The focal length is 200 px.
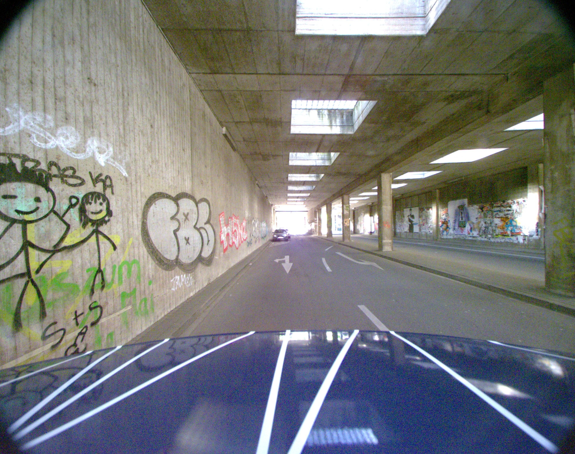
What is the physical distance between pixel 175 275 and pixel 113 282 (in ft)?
4.61

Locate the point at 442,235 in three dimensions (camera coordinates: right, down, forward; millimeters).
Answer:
(13191, 570, 17337)

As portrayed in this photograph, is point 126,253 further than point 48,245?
Yes

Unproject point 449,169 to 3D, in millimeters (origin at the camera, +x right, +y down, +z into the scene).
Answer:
(9798, -3613, 12253)

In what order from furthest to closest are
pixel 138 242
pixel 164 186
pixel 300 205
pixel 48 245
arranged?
1. pixel 300 205
2. pixel 164 186
3. pixel 138 242
4. pixel 48 245

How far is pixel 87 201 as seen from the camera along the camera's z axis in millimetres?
2177

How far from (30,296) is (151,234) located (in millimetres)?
1575

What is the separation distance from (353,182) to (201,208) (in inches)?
484

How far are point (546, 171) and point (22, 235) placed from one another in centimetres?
742

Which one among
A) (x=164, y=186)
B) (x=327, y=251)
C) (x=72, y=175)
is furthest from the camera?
(x=327, y=251)

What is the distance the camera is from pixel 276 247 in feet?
54.4

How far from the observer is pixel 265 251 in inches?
564

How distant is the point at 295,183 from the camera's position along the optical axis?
50.2 ft

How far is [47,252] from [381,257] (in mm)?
10104

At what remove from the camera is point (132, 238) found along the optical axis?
278 cm

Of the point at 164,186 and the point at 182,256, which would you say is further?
the point at 182,256

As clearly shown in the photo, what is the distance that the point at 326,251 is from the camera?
521 inches

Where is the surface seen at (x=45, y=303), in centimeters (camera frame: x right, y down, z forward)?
(-214, 65, 178)

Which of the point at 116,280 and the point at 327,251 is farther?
the point at 327,251

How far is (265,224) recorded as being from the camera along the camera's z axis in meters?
20.6

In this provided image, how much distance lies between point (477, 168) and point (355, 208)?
86.9 ft

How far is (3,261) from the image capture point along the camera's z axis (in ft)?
4.97

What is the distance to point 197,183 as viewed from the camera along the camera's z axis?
16.1 feet
